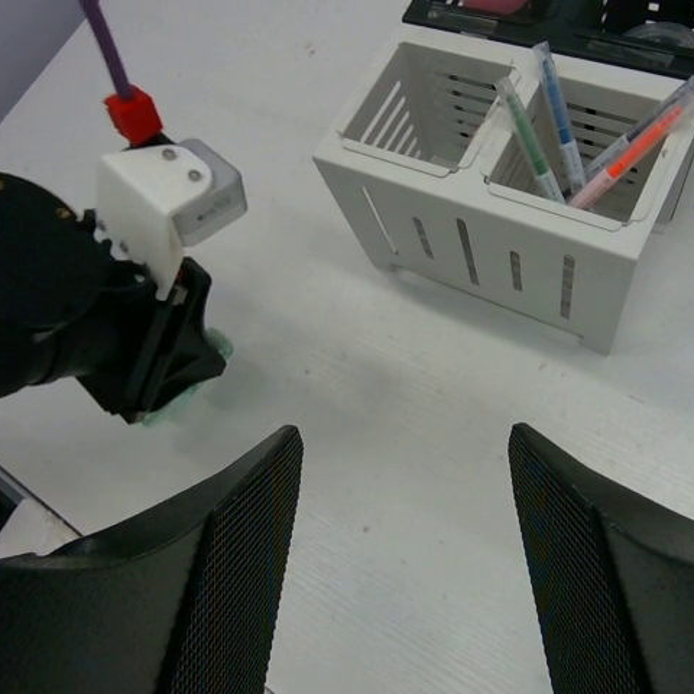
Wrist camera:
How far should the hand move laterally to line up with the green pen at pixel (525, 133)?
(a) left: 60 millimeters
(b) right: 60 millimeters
(b) right: 60 millimeters
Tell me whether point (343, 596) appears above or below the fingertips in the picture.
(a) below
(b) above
(a) below
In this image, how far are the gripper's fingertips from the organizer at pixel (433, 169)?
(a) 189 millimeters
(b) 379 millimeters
(a) 189 millimeters
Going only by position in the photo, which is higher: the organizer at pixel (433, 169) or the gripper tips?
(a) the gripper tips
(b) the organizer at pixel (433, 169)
(b) the organizer at pixel (433, 169)
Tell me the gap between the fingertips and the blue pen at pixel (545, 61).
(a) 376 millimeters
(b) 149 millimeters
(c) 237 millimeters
(c) 237 millimeters
